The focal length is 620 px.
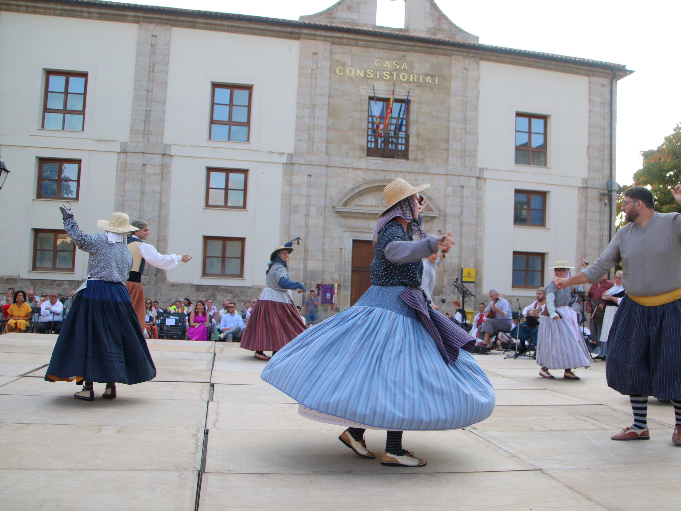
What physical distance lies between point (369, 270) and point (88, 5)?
41.4 ft

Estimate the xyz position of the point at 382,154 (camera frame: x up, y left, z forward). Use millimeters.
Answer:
(3534, -1464, 21521)

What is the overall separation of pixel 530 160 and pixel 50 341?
17.3 metres

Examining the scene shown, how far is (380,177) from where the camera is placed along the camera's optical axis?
2117 cm

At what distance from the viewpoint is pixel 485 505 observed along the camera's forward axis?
9.93ft

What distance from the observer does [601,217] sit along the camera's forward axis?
22570mm

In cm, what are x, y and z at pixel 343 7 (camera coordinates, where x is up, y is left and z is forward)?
(862, -10, 2134)

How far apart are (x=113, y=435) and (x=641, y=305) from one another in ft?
13.1

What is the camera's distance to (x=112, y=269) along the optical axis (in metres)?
5.77

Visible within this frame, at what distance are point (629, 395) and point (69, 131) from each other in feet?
63.6

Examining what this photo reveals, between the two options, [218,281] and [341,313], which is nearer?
[341,313]

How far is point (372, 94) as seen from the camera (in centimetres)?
2129

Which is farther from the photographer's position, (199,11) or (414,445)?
(199,11)

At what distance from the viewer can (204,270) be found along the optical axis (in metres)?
20.3

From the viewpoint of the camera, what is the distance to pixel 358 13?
21.4m

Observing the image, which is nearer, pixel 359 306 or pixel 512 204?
pixel 359 306

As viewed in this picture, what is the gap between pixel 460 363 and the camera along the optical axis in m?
3.87

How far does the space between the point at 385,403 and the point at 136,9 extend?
20006 mm

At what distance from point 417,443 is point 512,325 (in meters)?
10.9

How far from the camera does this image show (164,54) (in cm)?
2043

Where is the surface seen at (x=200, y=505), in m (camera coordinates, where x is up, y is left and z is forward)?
(-1.17, 0.65, 2.89)
